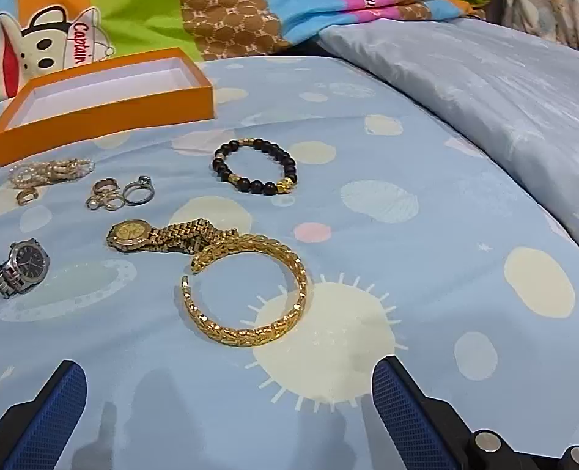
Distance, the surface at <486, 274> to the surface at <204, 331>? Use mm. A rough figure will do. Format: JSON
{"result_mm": 150}
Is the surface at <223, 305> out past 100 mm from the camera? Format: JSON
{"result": true}
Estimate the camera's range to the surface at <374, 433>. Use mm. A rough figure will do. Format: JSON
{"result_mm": 124}
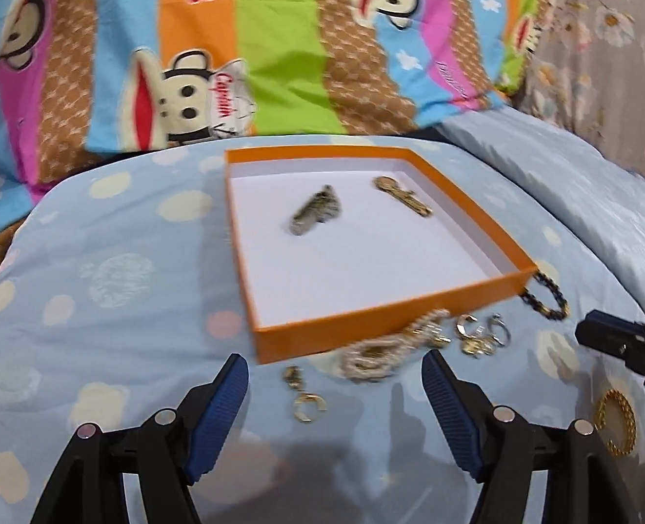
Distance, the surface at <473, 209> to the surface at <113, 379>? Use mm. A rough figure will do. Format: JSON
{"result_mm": 298}
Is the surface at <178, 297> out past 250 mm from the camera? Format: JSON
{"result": false}
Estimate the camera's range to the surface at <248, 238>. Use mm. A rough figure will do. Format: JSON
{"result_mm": 216}
